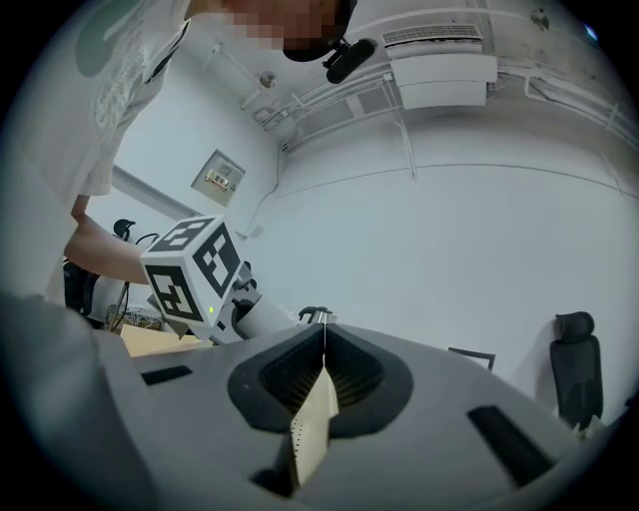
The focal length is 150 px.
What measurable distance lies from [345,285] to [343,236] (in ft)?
1.305

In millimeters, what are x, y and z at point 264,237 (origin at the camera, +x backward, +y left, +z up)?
(-1822, 726, 179)

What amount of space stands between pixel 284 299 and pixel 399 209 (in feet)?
4.014

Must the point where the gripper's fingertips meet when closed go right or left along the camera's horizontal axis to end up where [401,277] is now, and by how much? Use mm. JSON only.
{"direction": "right", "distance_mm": 501}

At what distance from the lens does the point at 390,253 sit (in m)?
0.949

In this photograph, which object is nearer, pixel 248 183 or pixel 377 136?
pixel 377 136

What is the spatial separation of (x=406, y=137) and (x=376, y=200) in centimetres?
72.1

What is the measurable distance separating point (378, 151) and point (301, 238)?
3.831 ft

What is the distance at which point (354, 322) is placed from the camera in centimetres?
92.0

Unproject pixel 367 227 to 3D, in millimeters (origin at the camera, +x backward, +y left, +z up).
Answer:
(-1104, -349, 183)

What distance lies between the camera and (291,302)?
4.135 ft

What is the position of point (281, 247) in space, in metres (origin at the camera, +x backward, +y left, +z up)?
(-1.572, 0.434, 0.045)

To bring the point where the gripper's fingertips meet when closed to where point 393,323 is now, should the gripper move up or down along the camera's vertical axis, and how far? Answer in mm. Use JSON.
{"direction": "down", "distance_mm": 378}

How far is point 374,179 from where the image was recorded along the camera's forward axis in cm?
120.4

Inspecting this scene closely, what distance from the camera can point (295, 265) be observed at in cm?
137.8

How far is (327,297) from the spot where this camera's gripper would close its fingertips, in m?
1.030

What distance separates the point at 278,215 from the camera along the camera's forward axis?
5.923 feet

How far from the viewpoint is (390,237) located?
0.981m

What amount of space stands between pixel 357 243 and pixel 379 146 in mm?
1069

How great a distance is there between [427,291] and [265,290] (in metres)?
1.429

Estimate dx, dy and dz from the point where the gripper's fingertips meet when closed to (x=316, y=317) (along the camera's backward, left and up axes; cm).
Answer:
(-68.1, 2.5, -31.4)

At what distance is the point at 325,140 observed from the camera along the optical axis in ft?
6.013

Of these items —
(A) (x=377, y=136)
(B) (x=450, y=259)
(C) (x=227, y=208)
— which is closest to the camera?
(B) (x=450, y=259)

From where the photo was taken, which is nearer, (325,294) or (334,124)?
(325,294)

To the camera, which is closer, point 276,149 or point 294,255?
point 294,255

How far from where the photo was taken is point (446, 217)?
0.801m

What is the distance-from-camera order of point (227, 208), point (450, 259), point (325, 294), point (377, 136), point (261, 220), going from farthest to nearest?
point (261, 220) > point (227, 208) > point (377, 136) > point (325, 294) > point (450, 259)
